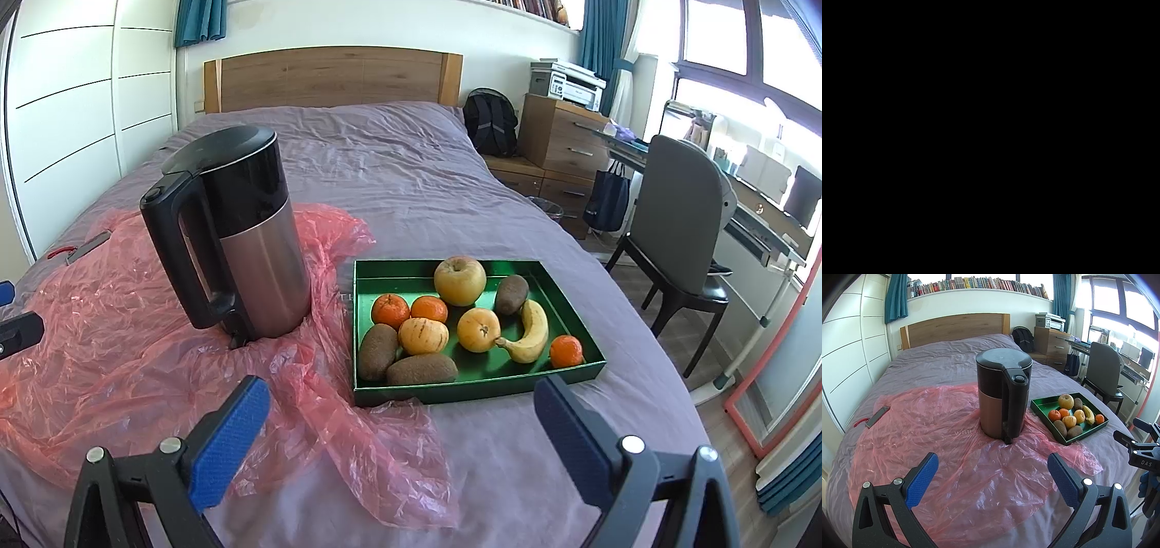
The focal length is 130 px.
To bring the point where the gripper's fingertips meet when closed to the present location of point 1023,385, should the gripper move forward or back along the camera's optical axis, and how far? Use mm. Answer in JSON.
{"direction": "forward", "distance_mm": 63}

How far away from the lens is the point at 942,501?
0.222m

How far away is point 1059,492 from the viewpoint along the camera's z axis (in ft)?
0.752

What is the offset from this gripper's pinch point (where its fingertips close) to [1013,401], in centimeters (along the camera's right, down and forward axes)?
(3.8, -6.1, 8.7)

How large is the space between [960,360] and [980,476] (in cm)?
91.5

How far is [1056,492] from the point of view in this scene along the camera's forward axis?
0.231 m

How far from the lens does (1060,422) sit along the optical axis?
14.78 inches

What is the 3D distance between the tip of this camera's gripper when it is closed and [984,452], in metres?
0.205

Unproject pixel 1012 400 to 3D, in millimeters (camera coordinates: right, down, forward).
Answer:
(35, -27, 219)

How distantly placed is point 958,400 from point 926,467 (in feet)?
1.384

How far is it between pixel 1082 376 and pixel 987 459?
2.061m

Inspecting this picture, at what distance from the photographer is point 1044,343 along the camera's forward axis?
5.113 ft

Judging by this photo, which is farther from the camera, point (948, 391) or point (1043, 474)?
point (948, 391)

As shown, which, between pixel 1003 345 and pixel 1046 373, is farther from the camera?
pixel 1003 345

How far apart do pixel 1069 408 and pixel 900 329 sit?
2.038 metres

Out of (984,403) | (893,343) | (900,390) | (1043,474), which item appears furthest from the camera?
(893,343)

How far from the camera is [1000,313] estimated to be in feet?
4.558

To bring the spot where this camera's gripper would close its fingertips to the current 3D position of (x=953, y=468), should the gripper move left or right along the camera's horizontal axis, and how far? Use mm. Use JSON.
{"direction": "left", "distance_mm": 91}

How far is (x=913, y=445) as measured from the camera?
0.333 metres

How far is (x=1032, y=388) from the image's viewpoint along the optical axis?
585mm

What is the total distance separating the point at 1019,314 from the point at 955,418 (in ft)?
6.375

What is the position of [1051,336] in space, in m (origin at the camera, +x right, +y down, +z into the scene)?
(0.843, -1.119, 1.434)

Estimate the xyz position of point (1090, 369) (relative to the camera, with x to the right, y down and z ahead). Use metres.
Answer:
(1.001, -0.478, 0.965)

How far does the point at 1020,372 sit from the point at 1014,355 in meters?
0.086

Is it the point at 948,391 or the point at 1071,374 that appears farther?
the point at 1071,374

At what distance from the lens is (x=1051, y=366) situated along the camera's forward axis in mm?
1727

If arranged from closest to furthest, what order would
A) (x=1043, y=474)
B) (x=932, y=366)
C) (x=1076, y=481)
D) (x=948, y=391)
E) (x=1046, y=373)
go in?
(x=1076, y=481) → (x=1043, y=474) → (x=948, y=391) → (x=1046, y=373) → (x=932, y=366)
